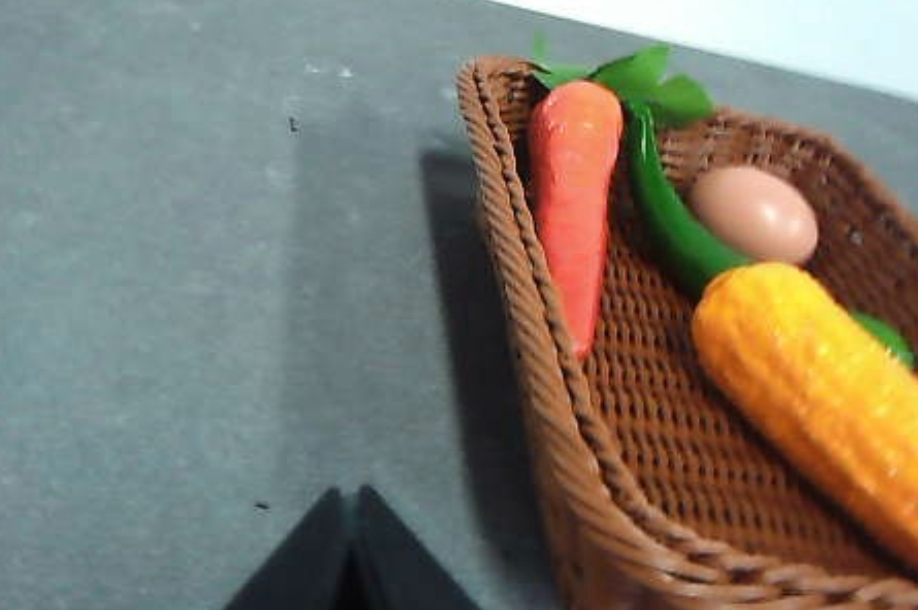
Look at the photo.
**Question:** image from the wrist: is it up or down to get on the basket near (613,534)
**Answer:** down

**Question:** What's the straight-line gap from fingertip to the corn near (850,407)?
**Answer:** around 23.5 cm

**Question:** By how much, and which way, is the pale egg-like ball near (756,213) off to the side of the gripper?
**Answer:** right by 17.8 cm

**Question:** What lateral offset separates the green stalk near (669,213) from the gripper's fingertips?
**Answer:** right by 13.9 cm

**Question:** Distance from the jaw tips to the pale egg-like ball near (756,213) along the approach axis?
**Answer:** around 29.7 cm

**Question:** Which way must you shift to be aligned with the basket near (613,534): left or right?
**Answer:** right

**Question:** Does the TCP fall short of the green stalk near (669,213) after 20 cm along its heading?
**Answer:** yes

**Question:** I need to center on the carrot near (576,200). Shift left or right?
**Answer:** right

